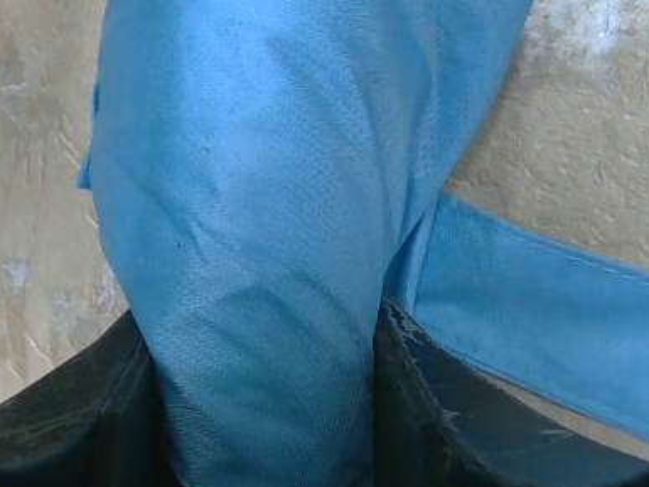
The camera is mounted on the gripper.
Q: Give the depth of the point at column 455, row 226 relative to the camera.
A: It's 14.6 cm away.
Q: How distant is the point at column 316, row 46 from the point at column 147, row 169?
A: Around 2.9 cm, point to point.
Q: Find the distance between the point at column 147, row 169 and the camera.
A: Somewhere near 10.3 cm.
